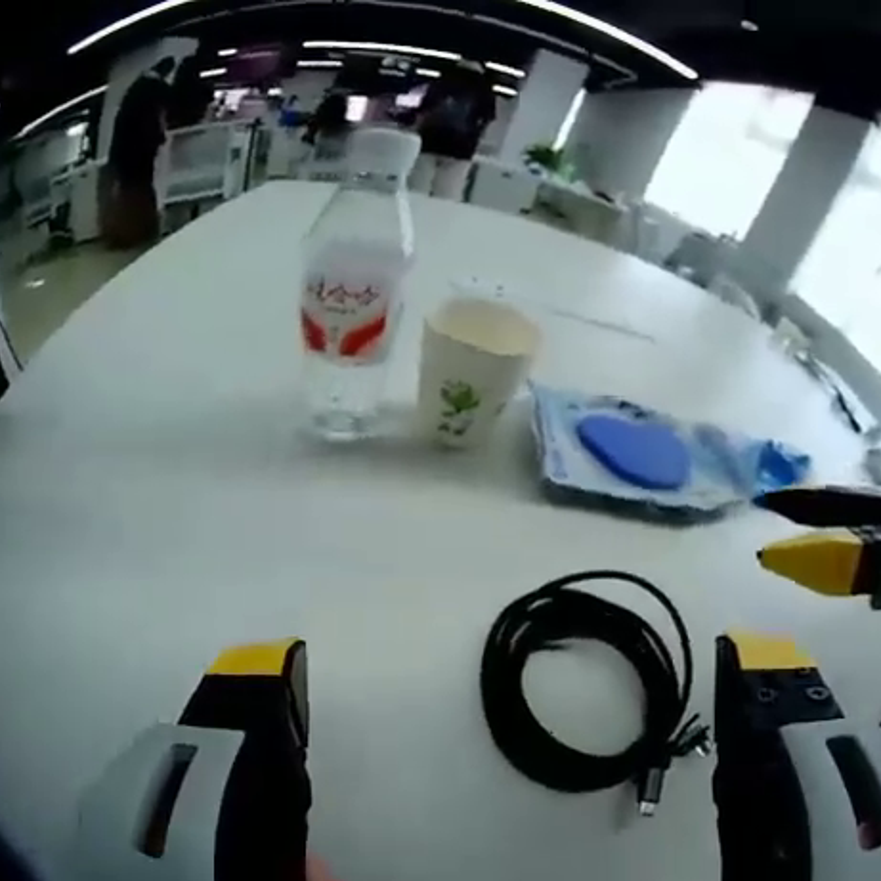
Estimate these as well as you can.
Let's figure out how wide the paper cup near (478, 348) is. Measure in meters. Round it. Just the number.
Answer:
0.06
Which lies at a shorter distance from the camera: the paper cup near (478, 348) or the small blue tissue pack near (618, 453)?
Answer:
paper cup
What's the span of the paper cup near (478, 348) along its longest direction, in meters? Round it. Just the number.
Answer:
0.10
